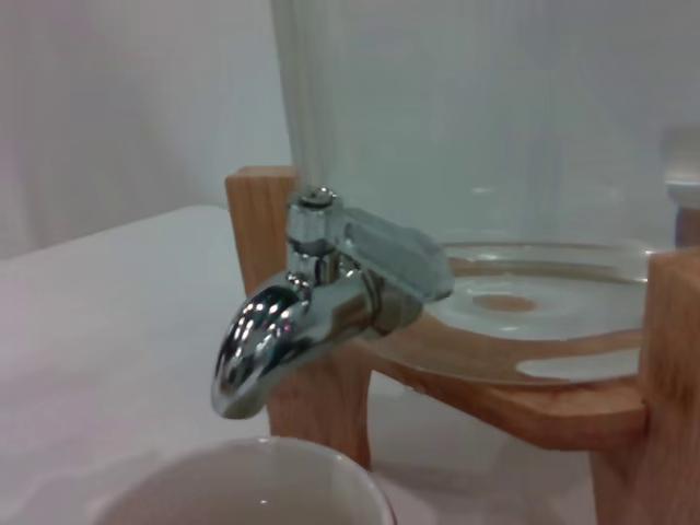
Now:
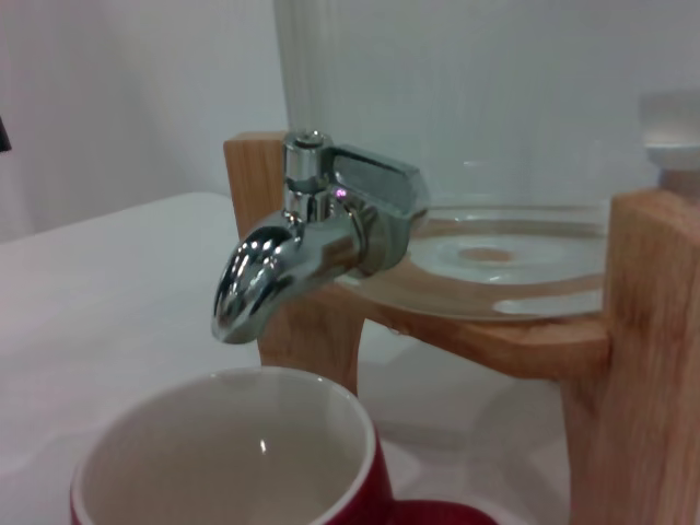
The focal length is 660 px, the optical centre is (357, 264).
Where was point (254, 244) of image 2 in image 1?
[259, 306]
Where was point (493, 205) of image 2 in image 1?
[511, 241]
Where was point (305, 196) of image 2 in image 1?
[312, 258]
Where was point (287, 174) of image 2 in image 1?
[291, 234]
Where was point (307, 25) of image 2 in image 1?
[314, 65]
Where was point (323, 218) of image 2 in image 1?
[332, 279]
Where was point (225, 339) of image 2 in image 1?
[226, 412]
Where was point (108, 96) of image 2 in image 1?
[109, 108]
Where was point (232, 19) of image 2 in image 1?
[234, 30]
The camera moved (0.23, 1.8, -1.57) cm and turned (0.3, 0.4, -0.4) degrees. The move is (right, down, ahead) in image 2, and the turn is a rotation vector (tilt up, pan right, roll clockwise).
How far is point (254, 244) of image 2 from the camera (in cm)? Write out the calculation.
Match in image 1: (259, 306)
Lens distortion: small
With the camera's turn undone = (259, 306) rotated by (-0.3, -0.4, 0.4) degrees = (254, 309)
Shift in y = 309 - 244 = 65 px
Pixels from centre = 309 - 264 = 45 px
Depth = (focal length * move down - pixels from centre * move ahead) / shift = (660 * 1.8 - 45 * (-1.57)) / 65 = (1188 - (-70.65)) / 65 = 1258.65 / 65 = 19.4 cm
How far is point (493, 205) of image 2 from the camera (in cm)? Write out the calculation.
Match in image 1: (511, 241)
Lens distortion: small
With the camera's turn undone = (511, 241) rotated by (-0.3, -0.4, 0.4) degrees = (506, 246)
Shift in y = 246 - 205 = 41 px
Pixels from centre = 246 - 264 = -18 px
Depth = (focal length * move down - pixels from centre * move ahead) / shift = (660 * 1.8 - (-18) * (-1.57)) / 41 = (1188 - 28.26) / 41 = 1159.74 / 41 = 28.3 cm
